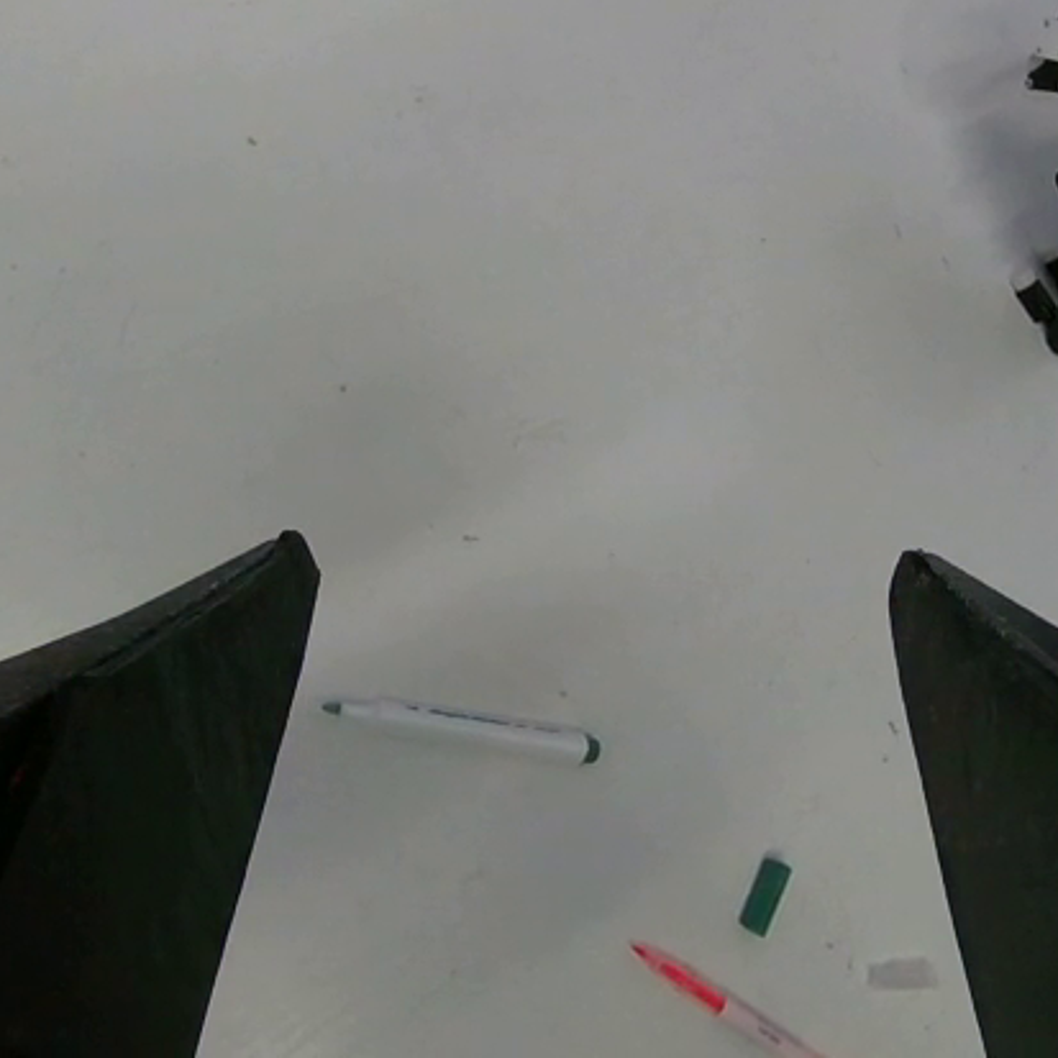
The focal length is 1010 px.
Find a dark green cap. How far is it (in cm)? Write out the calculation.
Position in the image: (767, 895)
Endpoints: (750, 931), (779, 859)
Apparent size = sqrt((779 - 750)^2 + (931 - 859)^2) = 78 px
Real size: about 3.1 cm
Distance = focal length * real size / apparent size = 1010 * 3.1 / 78 = 40.1 cm
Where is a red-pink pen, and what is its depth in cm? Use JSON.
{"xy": [710, 995], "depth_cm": 40.8}
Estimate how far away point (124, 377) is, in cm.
38.2
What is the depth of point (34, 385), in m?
0.37
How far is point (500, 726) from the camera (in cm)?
40.1
